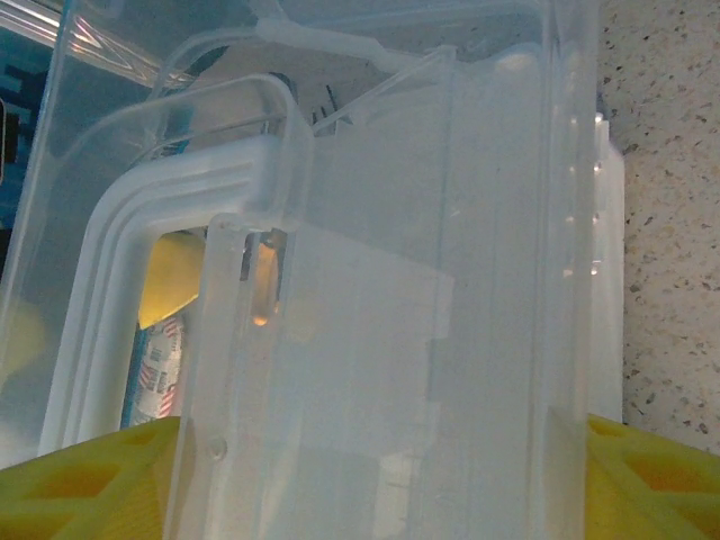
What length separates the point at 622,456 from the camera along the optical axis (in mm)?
70

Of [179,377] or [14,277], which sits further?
[179,377]

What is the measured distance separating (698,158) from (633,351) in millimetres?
79

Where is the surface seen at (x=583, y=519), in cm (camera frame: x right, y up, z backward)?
(4.0, -4.4, -7.9)

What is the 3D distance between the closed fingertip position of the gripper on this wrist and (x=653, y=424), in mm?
130

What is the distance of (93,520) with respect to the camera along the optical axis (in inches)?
2.41

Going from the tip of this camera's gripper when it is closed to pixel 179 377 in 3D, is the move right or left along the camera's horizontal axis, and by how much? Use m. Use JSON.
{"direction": "left", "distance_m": 0.232}

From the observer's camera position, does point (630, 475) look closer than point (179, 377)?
Yes

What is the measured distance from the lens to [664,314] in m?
0.166

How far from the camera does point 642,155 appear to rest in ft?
0.600

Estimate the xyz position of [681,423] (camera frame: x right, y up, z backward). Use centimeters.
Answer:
(11.5, -5.4, -15.6)

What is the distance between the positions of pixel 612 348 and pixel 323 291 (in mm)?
119

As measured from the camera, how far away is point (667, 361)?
0.533ft

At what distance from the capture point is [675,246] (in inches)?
6.60

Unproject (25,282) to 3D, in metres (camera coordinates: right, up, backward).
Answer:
(-0.157, -0.004, -0.203)

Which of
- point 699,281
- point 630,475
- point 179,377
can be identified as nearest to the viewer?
point 630,475

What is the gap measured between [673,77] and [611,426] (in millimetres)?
169

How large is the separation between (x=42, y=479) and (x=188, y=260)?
171 millimetres

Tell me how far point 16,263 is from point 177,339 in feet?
1.203

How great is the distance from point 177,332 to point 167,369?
0.047 meters

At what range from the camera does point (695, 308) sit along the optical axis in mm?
159

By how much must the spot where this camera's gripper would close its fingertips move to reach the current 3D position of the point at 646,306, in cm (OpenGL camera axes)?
(11.0, 2.2, -7.8)

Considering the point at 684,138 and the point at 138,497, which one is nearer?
the point at 138,497

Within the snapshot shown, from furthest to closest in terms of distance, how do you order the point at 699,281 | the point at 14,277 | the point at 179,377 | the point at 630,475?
the point at 179,377
the point at 14,277
the point at 699,281
the point at 630,475

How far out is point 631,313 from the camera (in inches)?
6.89

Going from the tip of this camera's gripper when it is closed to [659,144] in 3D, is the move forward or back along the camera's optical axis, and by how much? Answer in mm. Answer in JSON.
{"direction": "forward", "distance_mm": 86}

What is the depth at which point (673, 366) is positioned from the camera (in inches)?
6.34
